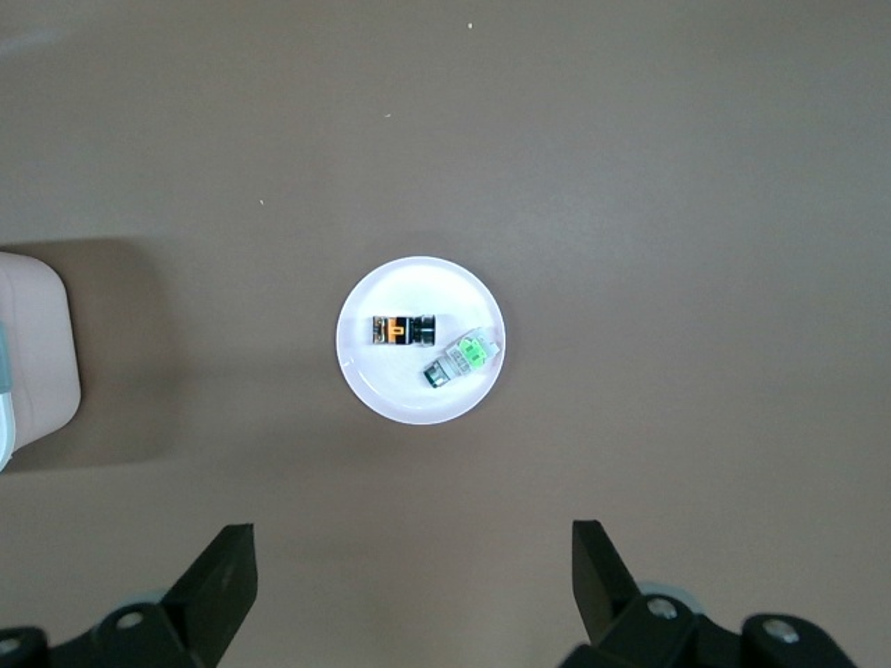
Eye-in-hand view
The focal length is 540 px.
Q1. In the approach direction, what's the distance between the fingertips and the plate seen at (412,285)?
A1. 43.7 cm.

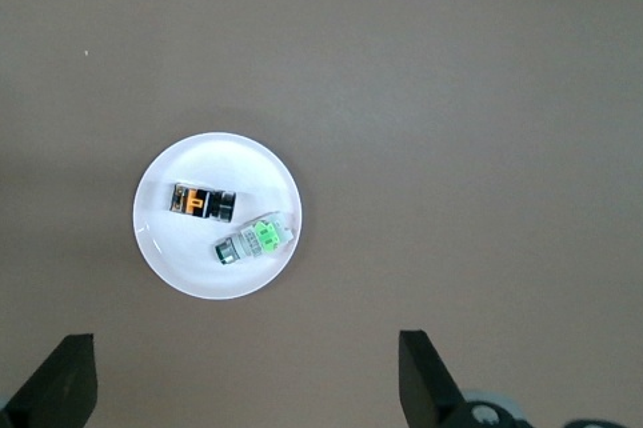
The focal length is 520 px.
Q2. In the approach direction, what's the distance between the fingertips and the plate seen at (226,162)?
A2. 41.2 cm.

